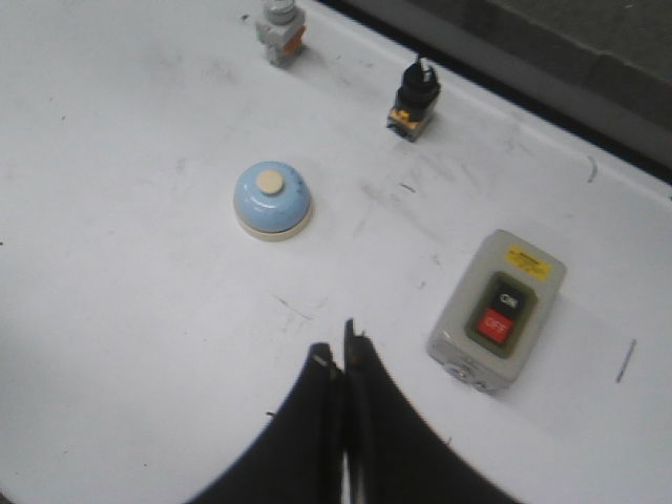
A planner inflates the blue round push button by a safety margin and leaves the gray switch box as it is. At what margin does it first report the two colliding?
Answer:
123 mm
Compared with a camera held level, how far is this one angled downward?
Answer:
68 degrees
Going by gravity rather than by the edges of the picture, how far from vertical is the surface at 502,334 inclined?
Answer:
86 degrees
